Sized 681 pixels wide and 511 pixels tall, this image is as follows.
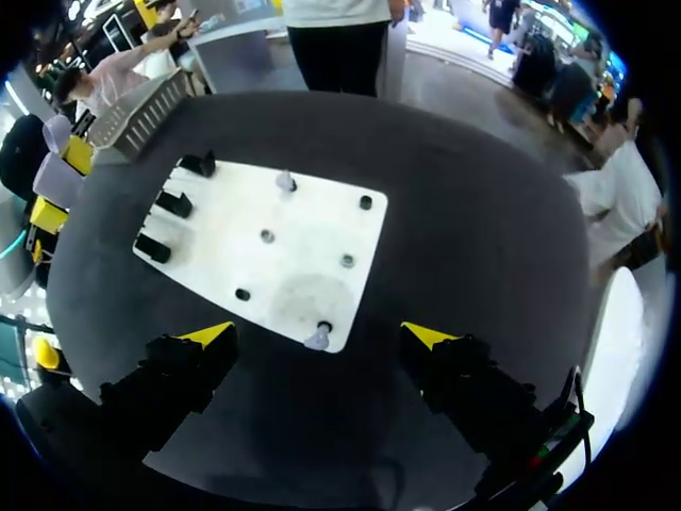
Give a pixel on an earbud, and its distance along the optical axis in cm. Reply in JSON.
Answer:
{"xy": [317, 339], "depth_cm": 15.1}

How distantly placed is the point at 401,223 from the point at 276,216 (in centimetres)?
12.5

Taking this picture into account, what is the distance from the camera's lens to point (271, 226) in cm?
21.9

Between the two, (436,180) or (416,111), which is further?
(416,111)

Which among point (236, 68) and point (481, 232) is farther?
point (236, 68)

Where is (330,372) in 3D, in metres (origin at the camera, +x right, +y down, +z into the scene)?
(0.003, 0.107, 0.175)

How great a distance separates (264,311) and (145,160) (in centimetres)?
38.3

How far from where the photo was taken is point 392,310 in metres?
0.19

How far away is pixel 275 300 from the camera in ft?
0.64

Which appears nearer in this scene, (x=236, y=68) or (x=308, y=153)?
(x=308, y=153)

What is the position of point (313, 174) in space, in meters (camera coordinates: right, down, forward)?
(-0.016, -0.083, 0.243)

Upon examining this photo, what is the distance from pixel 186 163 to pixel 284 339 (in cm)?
24.4

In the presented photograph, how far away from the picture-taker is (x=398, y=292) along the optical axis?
0.632 ft

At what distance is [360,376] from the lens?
0.17 meters

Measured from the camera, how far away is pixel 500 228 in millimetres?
200

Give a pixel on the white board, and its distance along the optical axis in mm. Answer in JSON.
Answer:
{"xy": [309, 244], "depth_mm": 208}

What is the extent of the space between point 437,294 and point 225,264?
20.8 centimetres

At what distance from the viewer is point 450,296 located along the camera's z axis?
7.31 inches

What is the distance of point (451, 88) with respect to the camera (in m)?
1.32
